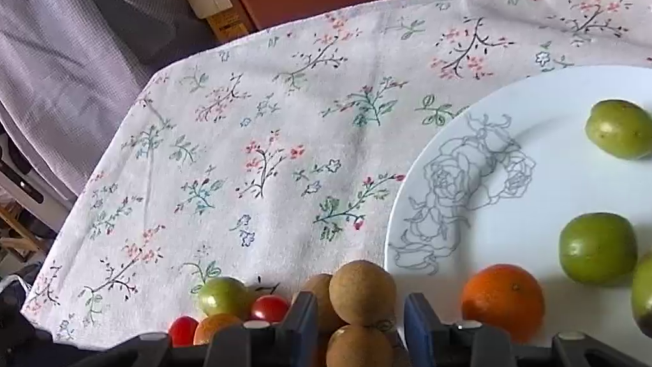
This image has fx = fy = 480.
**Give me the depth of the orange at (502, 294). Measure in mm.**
164 millimeters

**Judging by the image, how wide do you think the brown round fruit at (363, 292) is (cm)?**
2.6 centimeters

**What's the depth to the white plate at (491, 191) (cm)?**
22.6 centimeters

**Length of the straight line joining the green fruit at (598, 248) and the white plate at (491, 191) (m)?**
0.071 meters

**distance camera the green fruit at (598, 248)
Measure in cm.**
16.3 centimeters

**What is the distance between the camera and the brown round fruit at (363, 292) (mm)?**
179 millimeters

